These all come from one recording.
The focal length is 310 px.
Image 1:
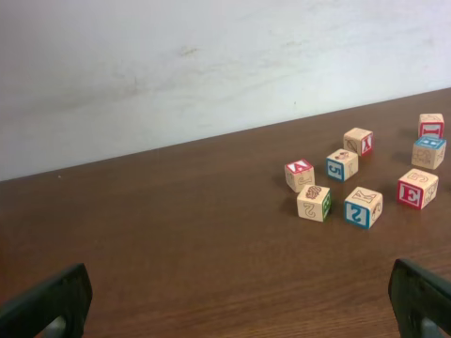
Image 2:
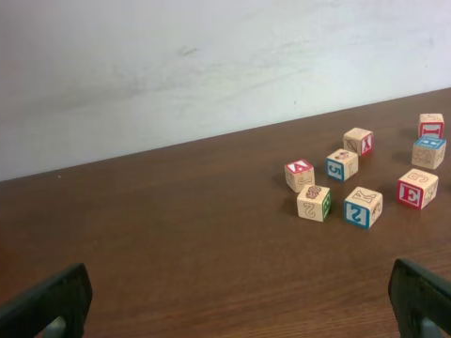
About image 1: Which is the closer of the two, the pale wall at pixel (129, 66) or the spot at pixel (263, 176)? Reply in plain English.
Should be the spot at pixel (263, 176).
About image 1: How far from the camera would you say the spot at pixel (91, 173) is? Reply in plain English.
It's about 0.616 meters away.
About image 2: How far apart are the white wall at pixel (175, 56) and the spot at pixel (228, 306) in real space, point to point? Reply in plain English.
Somewhere around 0.446 meters.
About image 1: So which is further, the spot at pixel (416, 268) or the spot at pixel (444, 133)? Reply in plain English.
The farther one is the spot at pixel (444, 133).
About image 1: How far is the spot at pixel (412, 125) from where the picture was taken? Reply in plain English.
Roughly 0.499 meters from the viewpoint.
